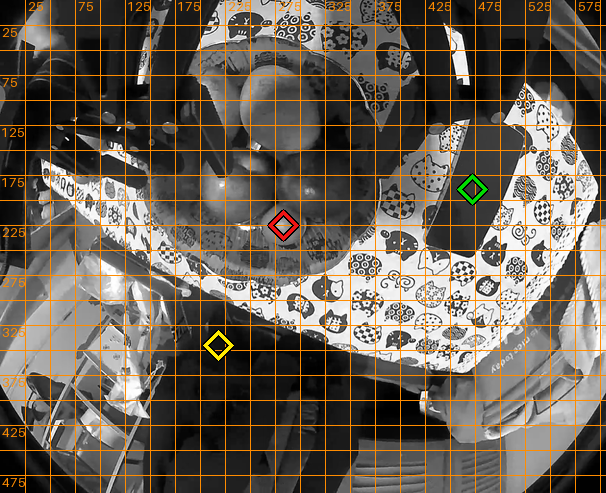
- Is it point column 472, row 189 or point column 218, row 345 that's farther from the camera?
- point column 218, row 345
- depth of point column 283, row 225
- around 8.8 in
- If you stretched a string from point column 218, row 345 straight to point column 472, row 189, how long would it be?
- around 25.5 in
